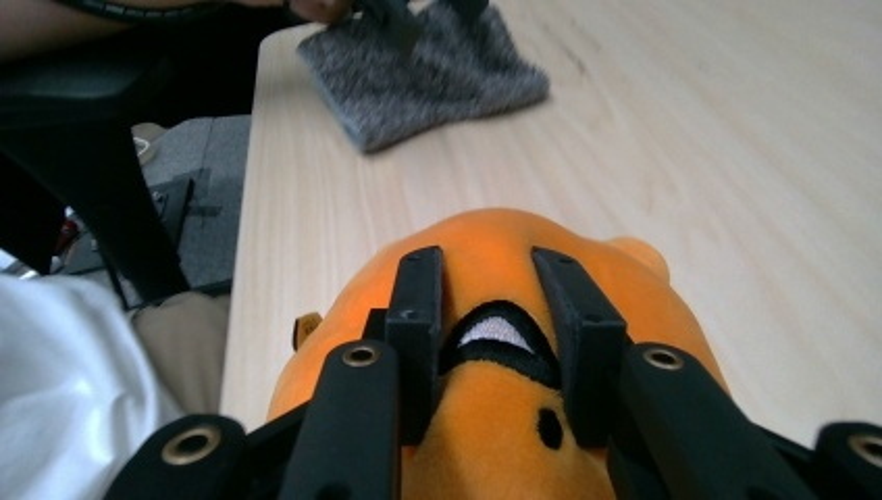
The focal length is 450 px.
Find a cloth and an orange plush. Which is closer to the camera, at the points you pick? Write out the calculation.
Cloth: pixel (394, 94), depth ≈ 31.8 cm
Orange plush: pixel (485, 455), depth ≈ 6.8 cm
Compare the depths: 6.8 < 31.8
Closer to the camera: orange plush
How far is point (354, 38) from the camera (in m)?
0.32
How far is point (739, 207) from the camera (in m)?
0.25
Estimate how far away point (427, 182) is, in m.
0.29
